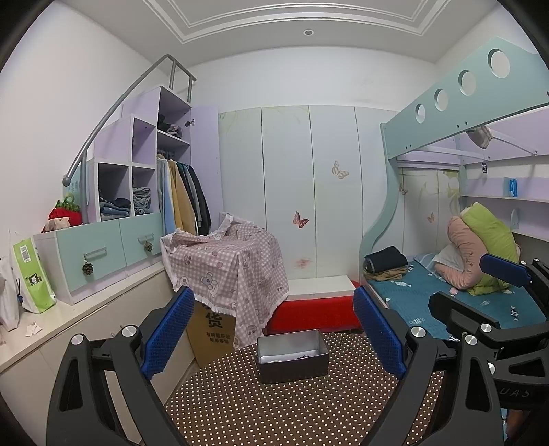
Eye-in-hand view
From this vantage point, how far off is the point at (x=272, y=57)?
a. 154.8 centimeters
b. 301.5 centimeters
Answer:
a
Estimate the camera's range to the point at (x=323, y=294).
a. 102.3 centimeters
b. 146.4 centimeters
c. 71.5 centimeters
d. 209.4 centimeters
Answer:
b
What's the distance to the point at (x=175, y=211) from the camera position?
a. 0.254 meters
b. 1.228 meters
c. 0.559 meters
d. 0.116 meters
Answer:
b
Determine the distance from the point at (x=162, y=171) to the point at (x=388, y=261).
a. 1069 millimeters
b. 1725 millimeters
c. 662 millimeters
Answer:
b
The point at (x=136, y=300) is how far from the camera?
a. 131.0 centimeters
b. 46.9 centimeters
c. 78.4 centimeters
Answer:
c
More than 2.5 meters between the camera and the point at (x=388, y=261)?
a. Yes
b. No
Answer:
b
